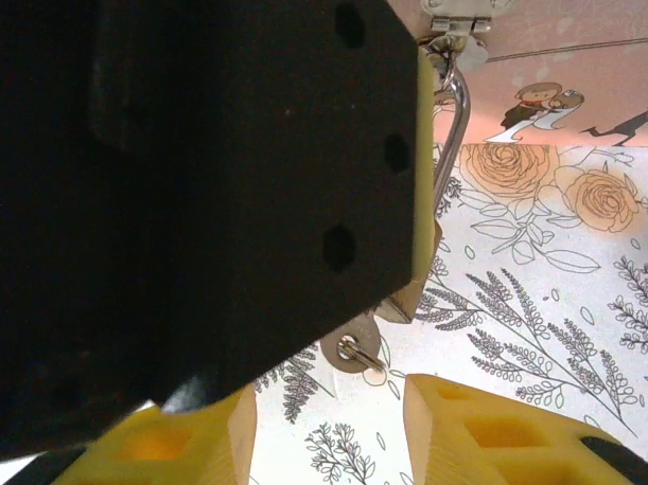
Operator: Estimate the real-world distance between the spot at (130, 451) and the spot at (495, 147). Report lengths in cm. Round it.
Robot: They're about 16 centimeters apart.
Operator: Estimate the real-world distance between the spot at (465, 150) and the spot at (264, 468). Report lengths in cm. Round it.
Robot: They're about 14 centimeters apart.
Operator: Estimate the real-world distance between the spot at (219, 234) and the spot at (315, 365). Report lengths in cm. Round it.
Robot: They're about 12 centimeters apart.
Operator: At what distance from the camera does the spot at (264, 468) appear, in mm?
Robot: About 135 millimeters from the camera.
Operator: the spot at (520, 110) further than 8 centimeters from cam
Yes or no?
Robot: yes
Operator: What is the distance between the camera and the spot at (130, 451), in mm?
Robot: Somewhere near 66 millimeters.
